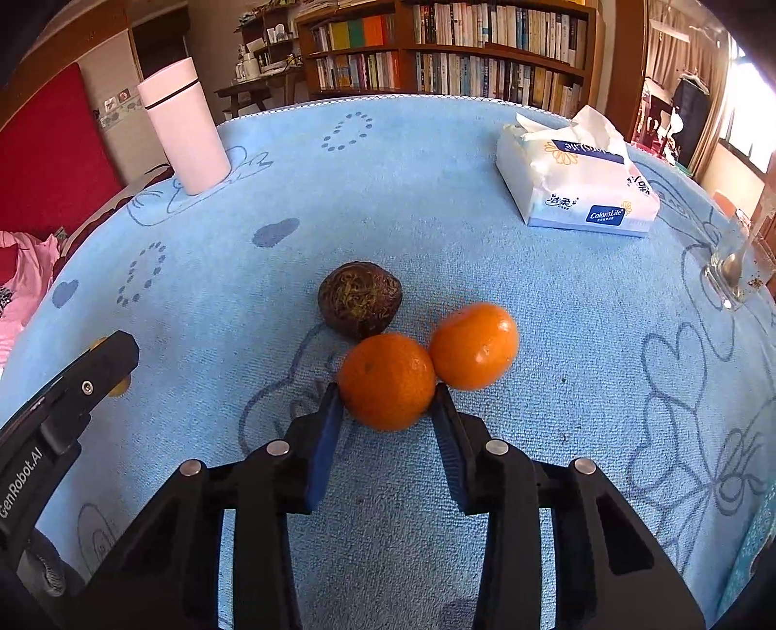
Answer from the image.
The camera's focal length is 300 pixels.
Question: Reading the image from right to left, which do you come to first, the dark wrinkled fruit at column 360, row 298 or the tissue pack? Format: JSON
Answer: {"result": "the tissue pack"}

Question: Cutting the print down the middle and keeping only the right piece, would you still have most of the tissue pack? Format: JSON
Answer: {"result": "yes"}

